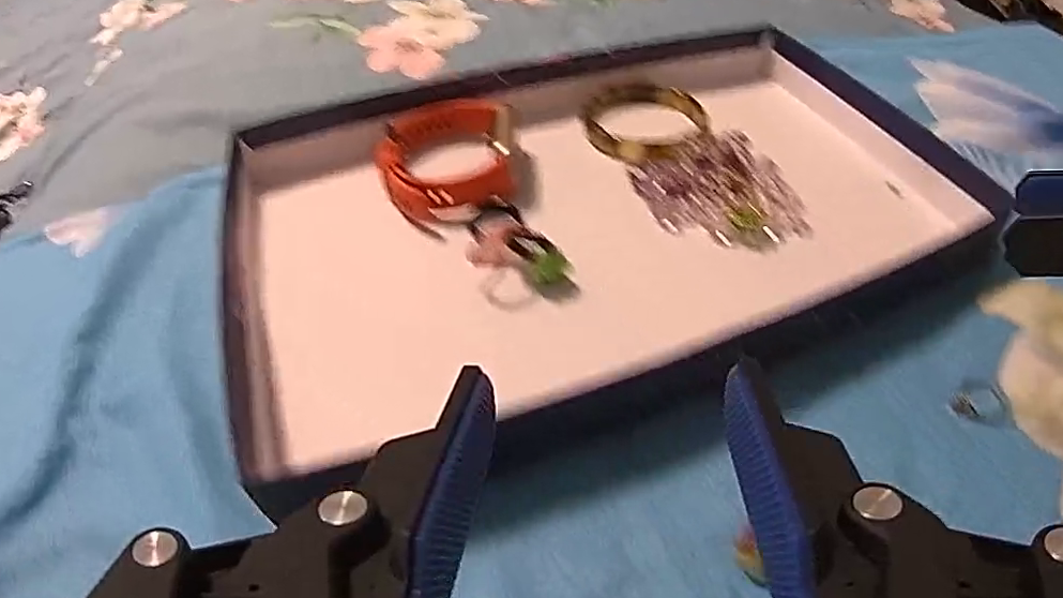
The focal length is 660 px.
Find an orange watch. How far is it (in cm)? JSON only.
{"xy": [442, 122], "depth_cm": 30.8}
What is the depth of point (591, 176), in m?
0.295
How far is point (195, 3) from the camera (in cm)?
56.6
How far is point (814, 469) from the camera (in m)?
0.085
